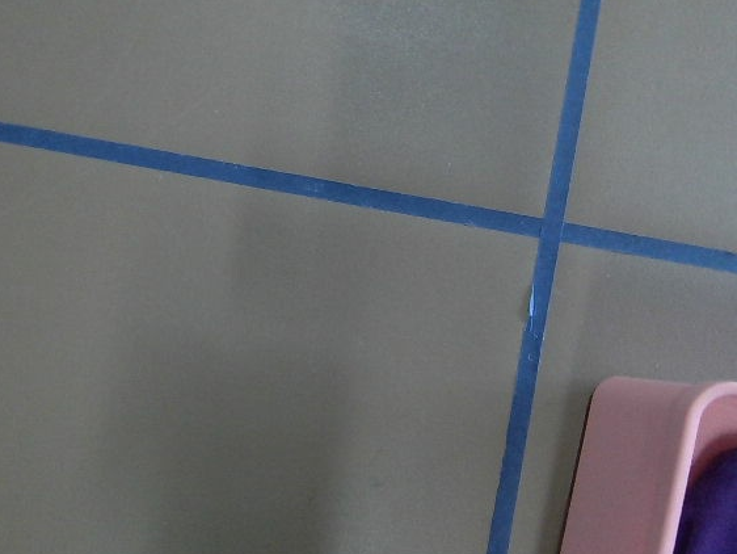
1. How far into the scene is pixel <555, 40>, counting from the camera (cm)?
30.9 cm
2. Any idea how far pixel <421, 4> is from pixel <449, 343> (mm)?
173 mm
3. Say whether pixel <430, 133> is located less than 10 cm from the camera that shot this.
no
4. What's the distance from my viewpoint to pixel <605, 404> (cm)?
28.0 cm
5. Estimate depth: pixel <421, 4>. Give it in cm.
30.9 cm
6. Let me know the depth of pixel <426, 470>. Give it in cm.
30.1 cm
